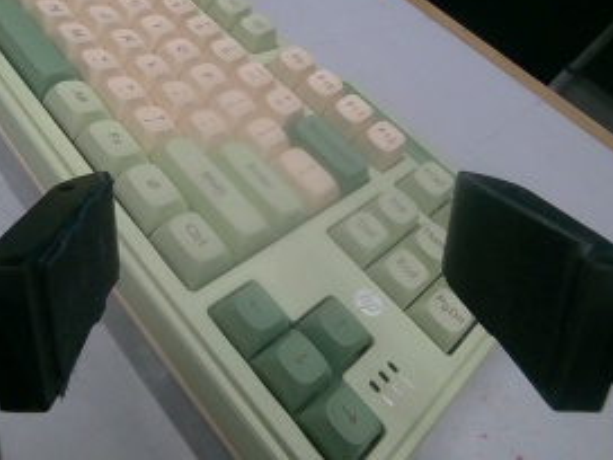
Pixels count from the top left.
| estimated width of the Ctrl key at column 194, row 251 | 22mm |
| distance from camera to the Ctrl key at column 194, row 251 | 150mm |
